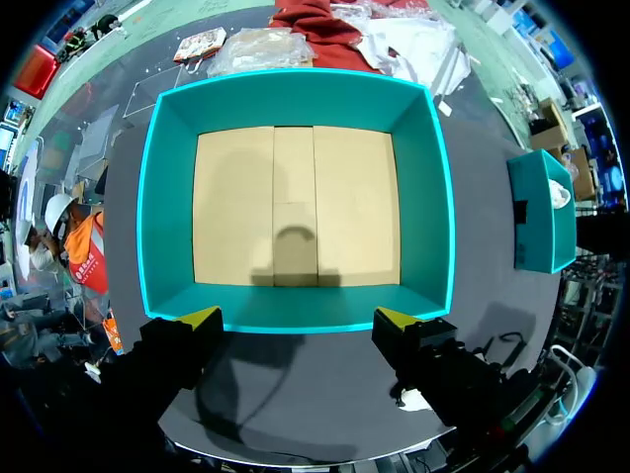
> From the camera, how far is the point at (176, 146)?
24.7 cm
> which one closer to camera, the point at (174, 93) or the point at (172, 136)?
the point at (174, 93)
> what depth is the point at (304, 244) at
32.8 cm
